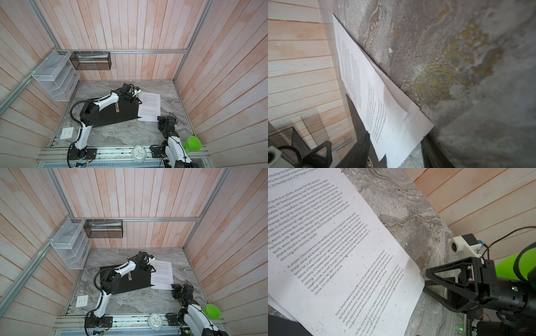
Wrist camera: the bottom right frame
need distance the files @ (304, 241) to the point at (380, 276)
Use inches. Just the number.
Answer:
5.1
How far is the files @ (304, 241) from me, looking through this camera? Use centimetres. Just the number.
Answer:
17.3
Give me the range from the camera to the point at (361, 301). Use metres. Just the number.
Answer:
0.207
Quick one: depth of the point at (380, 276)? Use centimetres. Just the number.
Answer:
24.7
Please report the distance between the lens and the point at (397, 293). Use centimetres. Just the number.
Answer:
26.4
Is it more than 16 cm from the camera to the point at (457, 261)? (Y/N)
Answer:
Y
